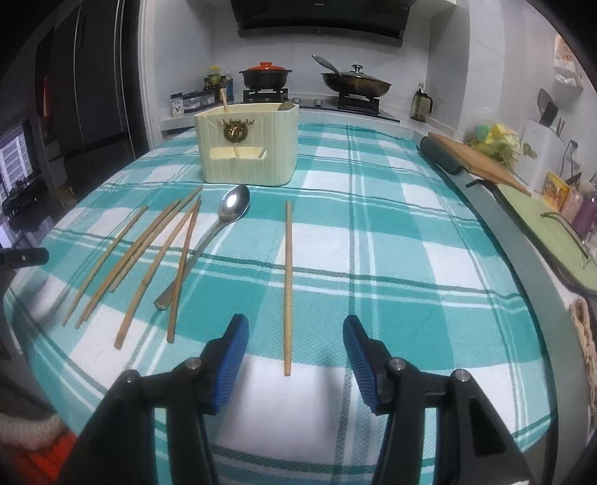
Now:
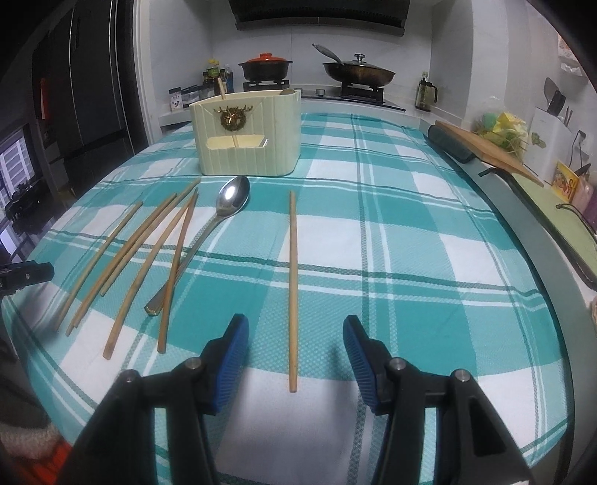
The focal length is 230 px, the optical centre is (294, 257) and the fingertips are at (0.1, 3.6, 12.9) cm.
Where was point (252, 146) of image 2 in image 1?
[252, 157]
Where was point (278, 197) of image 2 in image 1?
[276, 206]
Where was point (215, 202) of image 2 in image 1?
[217, 208]
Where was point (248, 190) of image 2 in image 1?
[248, 199]
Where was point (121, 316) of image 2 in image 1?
[131, 310]
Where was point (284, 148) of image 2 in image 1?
[282, 160]
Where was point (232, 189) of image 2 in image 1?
[234, 198]
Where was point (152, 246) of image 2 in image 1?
[159, 248]
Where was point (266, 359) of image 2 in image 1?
[263, 353]
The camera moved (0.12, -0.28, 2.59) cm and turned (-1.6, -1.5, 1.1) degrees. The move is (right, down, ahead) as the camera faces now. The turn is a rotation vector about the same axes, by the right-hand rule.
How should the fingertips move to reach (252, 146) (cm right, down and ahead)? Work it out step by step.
Same point in image 1: (252, 157)
Lens distortion: small
Corrected for the turn = (252, 157) rotated by (1.6, 1.5, -1.1) degrees = (256, 151)
Disparity in y = 151 - 146 = 5 px, too small to triangulate
Estimated depth ≈ 29.4 cm
Right of the camera ≈ -5.9 cm
Down from the camera ≈ -15.8 cm
Offset = (right, down, depth) - fingertips = (-5.9, -15.8, 29.4) - (0.1, 3.6, 12.9) = (-6.0, -19.4, 16.5) cm
Between the fingers? no
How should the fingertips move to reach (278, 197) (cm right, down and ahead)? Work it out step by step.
Same point in image 1: (276, 206)
Lens distortion: small
Corrected for the turn = (276, 206) rotated by (1.6, 1.5, -1.1) degrees = (281, 200)
Disparity in x = 281 - 278 = 3 px, too small to triangulate
Estimated depth ≈ 28.2 cm
Right of the camera ≈ -2.0 cm
Down from the camera ≈ -7.6 cm
Offset = (right, down, depth) - fingertips = (-2.0, -7.6, 28.2) - (0.1, 3.6, 12.9) = (-2.1, -11.2, 15.3) cm
Between the fingers? no
